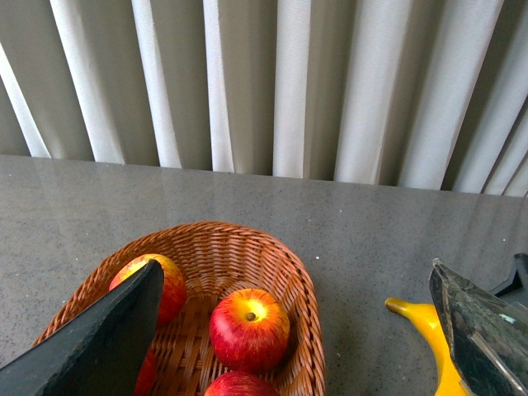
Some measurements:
The horizontal offset in the image from the tool tip to the wicker basket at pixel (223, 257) is 6 centimetres left.
The approach depth from the fingertips to the wicker basket is about 25 centimetres.
